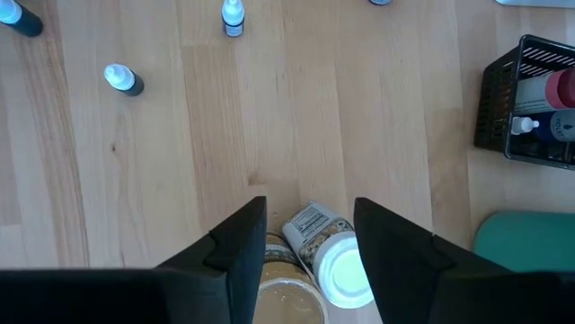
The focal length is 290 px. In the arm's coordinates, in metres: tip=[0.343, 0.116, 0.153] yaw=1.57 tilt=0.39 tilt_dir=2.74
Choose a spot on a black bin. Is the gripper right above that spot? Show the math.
Black bin: at (542, 57)
Spot straight below the gripper: (269, 179)
Error right in the image ≈ 0.261 m
Error up in the image ≈ 0.119 m
Image right, in the arm's axes = (cos(yaw), sin(yaw)) = (cos(1.57), sin(1.57)) = (0.001, 1.000)
Image up, in the arm's axes = (-sin(yaw), cos(yaw)) = (-1.000, 0.001)
Move = error right × image right + error up × image up = 0.261 × (0.001, 1.000) + 0.119 × (-1.000, 0.001) = (-0.119, 0.261) m
New position = tip + move = (0.343, 0.116) + (-0.119, 0.261) = (0.224, 0.377) m
Length of the move = √((-0.119)² + 0.261²) = 0.287 m
Lined up (within 0.02 m)? 0.287 ≥ 0.02, so no
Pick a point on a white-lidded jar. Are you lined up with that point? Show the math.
White-lidded jar: at (318, 232)
Spot straight below the gripper: (269, 179)
Error right in the image ≈ 0.027 m
Error up in the image ≈ -0.033 m
Image right, in the arm's axes = (cos(yaw), sin(yaw)) = (cos(1.57), sin(1.57)) = (0.001, 1.000)
Image up, in the arm's axes = (-sin(yaw), cos(yaw)) = (-1.000, 0.001)
Move = error right × image right + error up × image up = 0.027 × (0.001, 1.000) + (-0.033) × (-1.000, 0.001) = (0.033, 0.027) m
New position = tip + move = (0.343, 0.116) + (0.033, 0.027) = (0.376, 0.143) m
Length of the move = √(0.033² + 0.027²) = 0.043 m
Lined up (within 0.02 m)? 0.043 ≥ 0.02, so no
